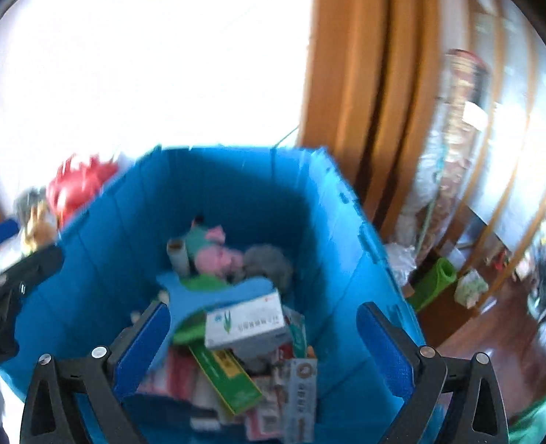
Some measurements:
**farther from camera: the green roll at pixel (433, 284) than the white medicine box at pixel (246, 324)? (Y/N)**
Y

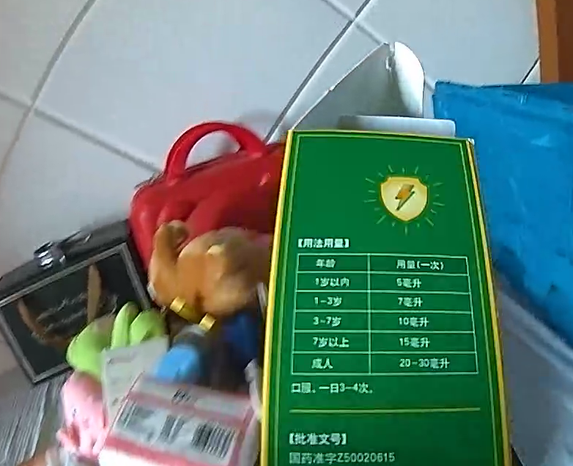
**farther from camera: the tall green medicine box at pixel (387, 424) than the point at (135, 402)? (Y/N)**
N

